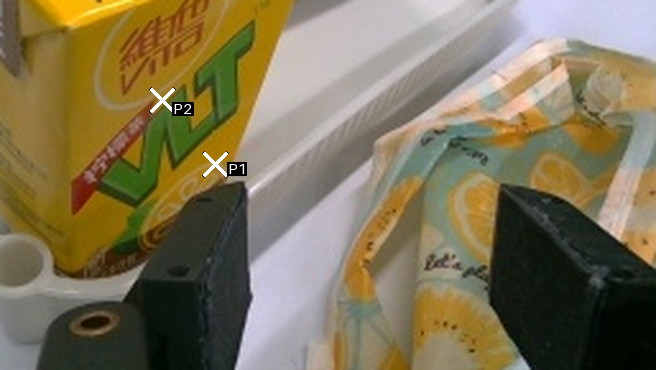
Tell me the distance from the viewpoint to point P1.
About 6.7 in
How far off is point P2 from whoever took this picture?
About 4.9 in
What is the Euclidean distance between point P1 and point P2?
About 1.9 in
